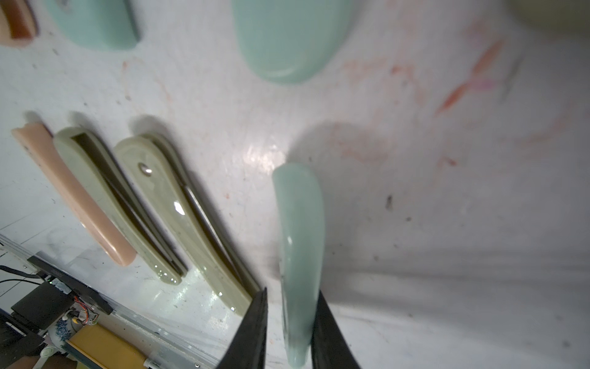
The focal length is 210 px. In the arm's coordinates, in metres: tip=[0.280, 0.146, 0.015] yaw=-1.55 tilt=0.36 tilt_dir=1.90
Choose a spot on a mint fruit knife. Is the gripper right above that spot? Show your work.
Mint fruit knife: pixel (84, 155)
Where the gripper would land: (292, 290)
Gap right in the image ≈ -0.091 m
Gap up in the image ≈ 0.056 m
Image right, in the arm's axes = (cos(yaw), sin(yaw)) = (cos(-1.55), sin(-1.55)) = (0.021, -1.000)
Image up, in the arm's axes = (-sin(yaw), cos(yaw)) = (1.000, 0.021)
Move = gap right × image right + gap up × image up = -0.091 × (0.021, -1.000) + 0.056 × (1.000, 0.021) = (0.054, 0.092) m
Goal = tip + move = (0.280, 0.146) + (0.054, 0.092) = (0.334, 0.238) m
Distance to move = √(0.054² + 0.092²) = 0.107 m
Lined up (within 0.02 m)? 0.107 ≥ 0.02, so no
